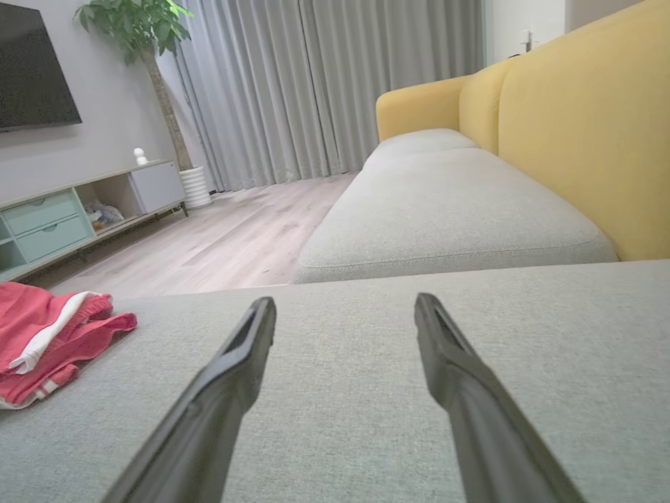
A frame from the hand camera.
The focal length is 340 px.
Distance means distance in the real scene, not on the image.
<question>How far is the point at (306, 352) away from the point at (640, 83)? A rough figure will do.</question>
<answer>61 cm.</answer>
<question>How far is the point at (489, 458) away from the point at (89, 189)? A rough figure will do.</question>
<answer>310 cm.</answer>
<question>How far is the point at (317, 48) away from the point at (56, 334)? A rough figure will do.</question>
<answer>362 cm.</answer>
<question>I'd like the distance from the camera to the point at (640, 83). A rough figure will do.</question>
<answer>50 cm.</answer>
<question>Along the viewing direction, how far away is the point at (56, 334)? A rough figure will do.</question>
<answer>35 cm.</answer>
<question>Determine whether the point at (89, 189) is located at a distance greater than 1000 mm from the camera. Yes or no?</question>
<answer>Yes.</answer>
